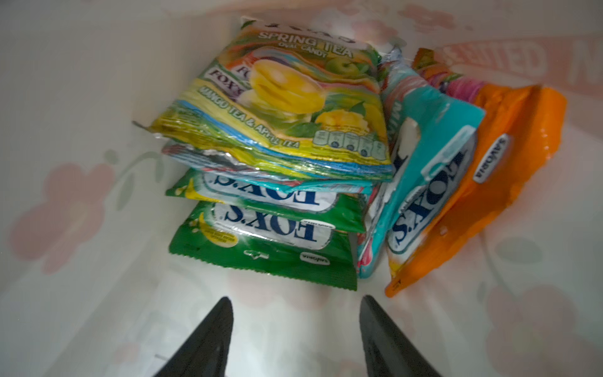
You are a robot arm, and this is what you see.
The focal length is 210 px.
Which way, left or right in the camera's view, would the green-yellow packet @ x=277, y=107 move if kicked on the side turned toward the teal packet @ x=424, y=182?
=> Left
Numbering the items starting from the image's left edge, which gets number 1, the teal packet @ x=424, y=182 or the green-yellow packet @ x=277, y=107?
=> The green-yellow packet
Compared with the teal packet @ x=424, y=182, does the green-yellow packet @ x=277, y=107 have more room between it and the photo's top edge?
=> No
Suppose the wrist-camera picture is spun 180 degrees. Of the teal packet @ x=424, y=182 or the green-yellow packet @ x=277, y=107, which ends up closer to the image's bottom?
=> The green-yellow packet
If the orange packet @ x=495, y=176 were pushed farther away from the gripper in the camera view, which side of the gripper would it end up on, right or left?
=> Right
